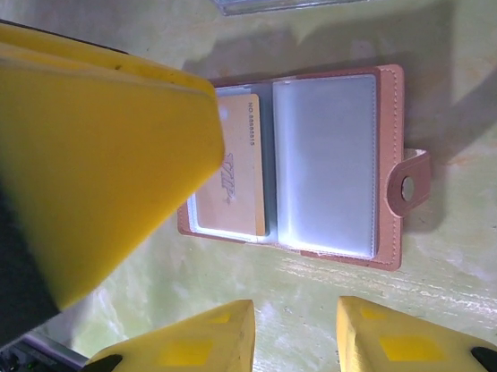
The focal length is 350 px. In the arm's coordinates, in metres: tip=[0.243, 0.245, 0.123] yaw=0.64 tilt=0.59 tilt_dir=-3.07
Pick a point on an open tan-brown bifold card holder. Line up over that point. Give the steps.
Open tan-brown bifold card holder: at (358, 169)
Where the gripper would land: (389, 226)
Gap right in the image: about -0.015 m
Gap up in the image: about 0.029 m
Image right, in the arm's axes = (cos(yaw), sin(yaw)) = (cos(0.64), sin(0.64)) = (0.802, 0.597)
Image up, in the arm's axes = (-sin(yaw), cos(yaw)) = (-0.597, 0.802)
Move = gap right * image right + gap up * image up = -0.015 * (0.802, 0.597) + 0.029 * (-0.597, 0.802) = (-0.029, 0.014) m
New position = tip + move = (0.243, 0.245) + (-0.029, 0.014) = (0.214, 0.259) m
Distance to move = sqrt((-0.029)^2 + 0.014^2) = 0.032 m
Lined up to begin with (within 0.02 m)? 0.032 >= 0.02, so no
